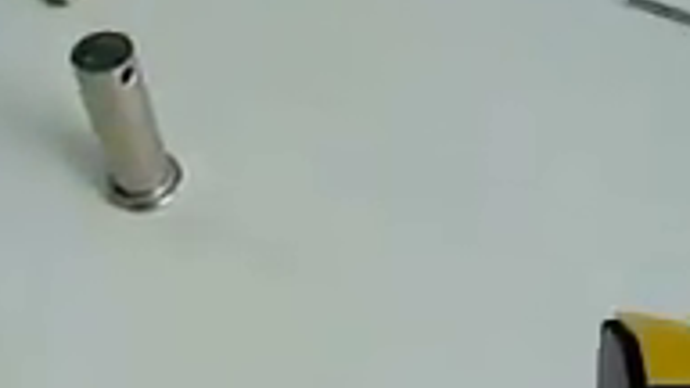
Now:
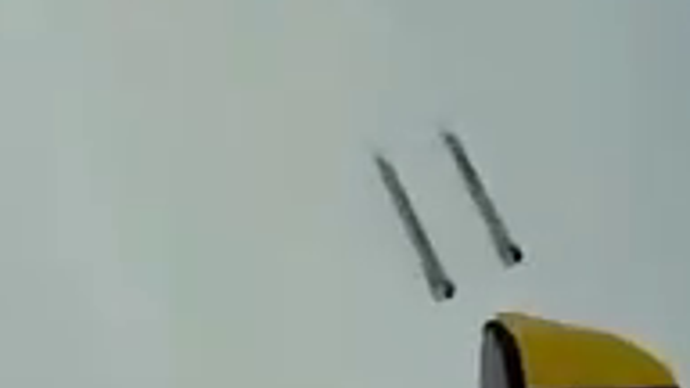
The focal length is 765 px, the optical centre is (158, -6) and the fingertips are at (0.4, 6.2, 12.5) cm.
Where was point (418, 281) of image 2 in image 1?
out of view
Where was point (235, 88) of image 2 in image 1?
[513, 23]
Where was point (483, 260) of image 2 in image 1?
out of view
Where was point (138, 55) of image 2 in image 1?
[439, 48]
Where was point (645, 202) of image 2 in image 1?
out of view
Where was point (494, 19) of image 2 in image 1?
out of view
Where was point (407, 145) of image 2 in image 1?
out of view
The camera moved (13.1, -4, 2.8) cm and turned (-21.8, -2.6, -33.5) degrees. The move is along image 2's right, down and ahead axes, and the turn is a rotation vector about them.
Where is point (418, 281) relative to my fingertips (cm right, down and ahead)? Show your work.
In image 1: out of view, so can't triangulate
Estimated depth: about 22.6 cm
Right of the camera: about 8.4 cm
Down from the camera: about 9.3 cm
Offset = (right, down, depth) - fingertips = (8.4, 9.3, 22.6) - (0.4, 6.2, 12.5) = (8.0, 3.1, 10.1) cm
Between the fingers? no
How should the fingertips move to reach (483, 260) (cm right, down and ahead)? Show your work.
In image 1: out of view, so can't triangulate
Estimated depth: about 23.3 cm
Right of the camera: about 11.1 cm
Down from the camera: about 9.1 cm
Offset = (right, down, depth) - fingertips = (11.1, 9.1, 23.3) - (0.4, 6.2, 12.5) = (10.7, 2.9, 10.8) cm
Between the fingers? no
